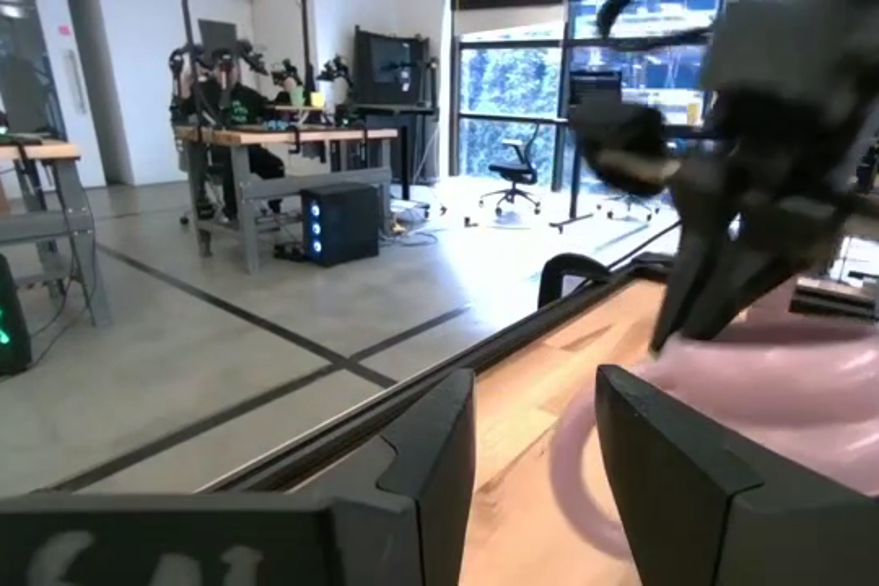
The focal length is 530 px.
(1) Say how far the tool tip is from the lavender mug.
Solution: 11.6 centimeters.
